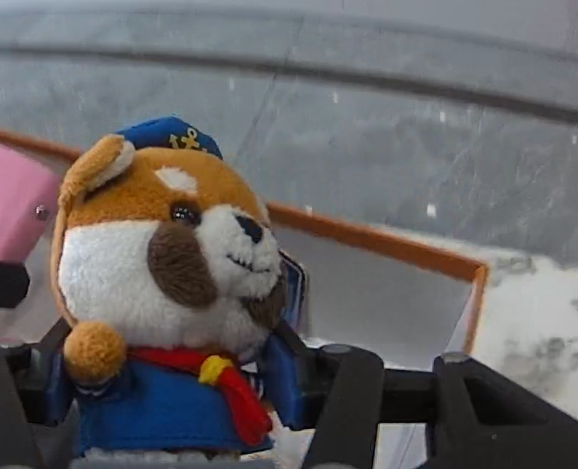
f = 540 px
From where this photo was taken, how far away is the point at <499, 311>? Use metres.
0.329 m.
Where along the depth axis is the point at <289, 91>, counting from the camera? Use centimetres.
Roughly 109.3 cm from the viewpoint.
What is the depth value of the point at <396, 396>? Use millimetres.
Somewhere near 91 mm.
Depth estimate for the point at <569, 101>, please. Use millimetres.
1036 mm, roughly.
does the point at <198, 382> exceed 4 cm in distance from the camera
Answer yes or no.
yes
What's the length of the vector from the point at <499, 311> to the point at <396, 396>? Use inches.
They're about 10.4 in apart.
